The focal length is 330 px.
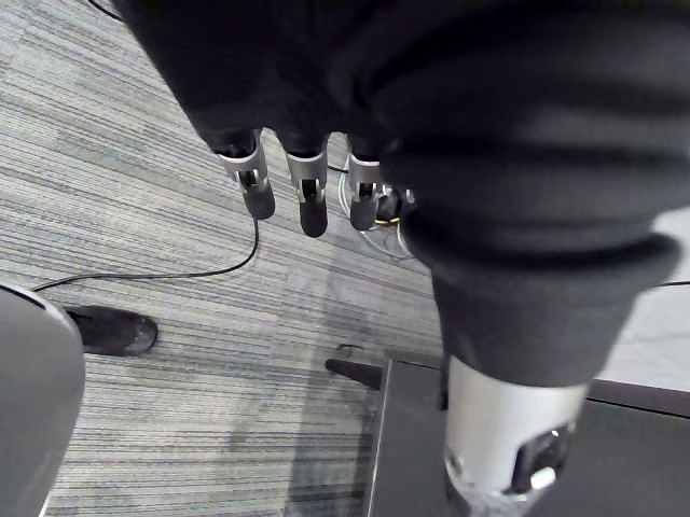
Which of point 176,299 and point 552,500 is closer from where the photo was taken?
point 552,500

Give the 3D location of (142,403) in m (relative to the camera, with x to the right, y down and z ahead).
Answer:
(-0.331, 0.211, 0.517)

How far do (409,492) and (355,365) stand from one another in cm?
24.2

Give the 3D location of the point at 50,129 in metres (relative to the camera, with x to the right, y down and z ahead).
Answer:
(-0.451, -0.209, 0.484)

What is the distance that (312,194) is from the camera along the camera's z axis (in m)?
0.168

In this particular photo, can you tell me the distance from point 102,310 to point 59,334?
0.327 meters

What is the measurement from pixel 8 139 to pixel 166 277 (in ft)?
0.929

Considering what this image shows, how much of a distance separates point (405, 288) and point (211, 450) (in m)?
0.510

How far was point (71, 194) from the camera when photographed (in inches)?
19.36

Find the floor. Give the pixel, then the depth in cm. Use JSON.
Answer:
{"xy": [163, 265], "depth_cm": 54.4}

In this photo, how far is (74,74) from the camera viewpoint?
1.648 ft

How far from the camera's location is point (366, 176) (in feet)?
0.498

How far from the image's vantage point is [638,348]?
1.987 ft

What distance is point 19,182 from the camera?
463 mm

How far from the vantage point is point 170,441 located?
0.532 meters

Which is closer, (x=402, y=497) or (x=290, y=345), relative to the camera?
(x=402, y=497)

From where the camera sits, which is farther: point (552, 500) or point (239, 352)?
point (239, 352)

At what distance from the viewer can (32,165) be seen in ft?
1.548
